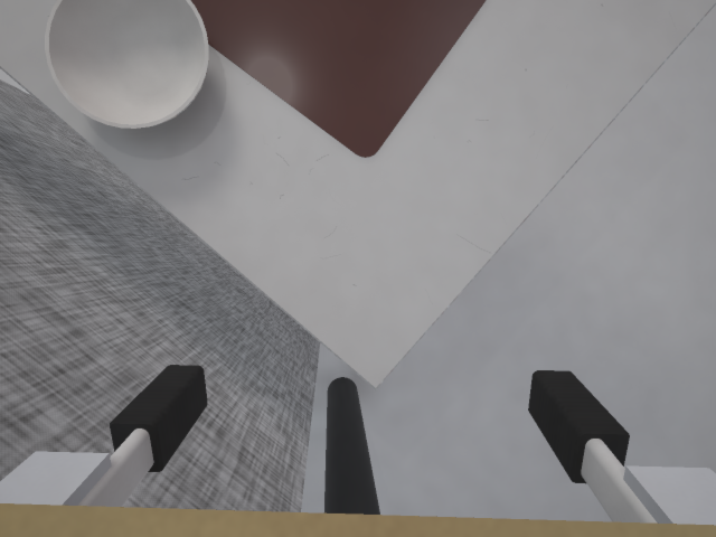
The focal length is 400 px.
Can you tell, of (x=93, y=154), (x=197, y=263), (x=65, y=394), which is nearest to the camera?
(x=65, y=394)

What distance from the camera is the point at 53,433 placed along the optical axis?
0.759ft

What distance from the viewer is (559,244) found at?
121.4 cm

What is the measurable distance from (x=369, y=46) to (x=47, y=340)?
354 mm

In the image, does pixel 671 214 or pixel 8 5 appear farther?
pixel 671 214

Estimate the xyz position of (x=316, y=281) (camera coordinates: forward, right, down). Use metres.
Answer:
(0.369, -0.039, 0.012)

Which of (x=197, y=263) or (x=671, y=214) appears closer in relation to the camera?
(x=197, y=263)

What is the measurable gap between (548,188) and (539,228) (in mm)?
908

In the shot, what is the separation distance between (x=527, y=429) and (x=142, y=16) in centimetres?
134.8

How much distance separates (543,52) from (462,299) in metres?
0.89

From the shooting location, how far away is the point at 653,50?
0.38m

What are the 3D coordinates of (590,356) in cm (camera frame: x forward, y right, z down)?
(123.9, 72.2, 27.3)

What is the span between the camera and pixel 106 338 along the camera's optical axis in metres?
0.35

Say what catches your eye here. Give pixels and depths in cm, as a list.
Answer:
- bowl (128, 58): 34.4 cm

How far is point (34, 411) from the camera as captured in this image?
23.5 cm

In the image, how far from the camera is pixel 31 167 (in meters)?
0.54

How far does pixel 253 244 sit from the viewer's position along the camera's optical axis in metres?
0.36

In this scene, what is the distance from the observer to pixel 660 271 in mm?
1240
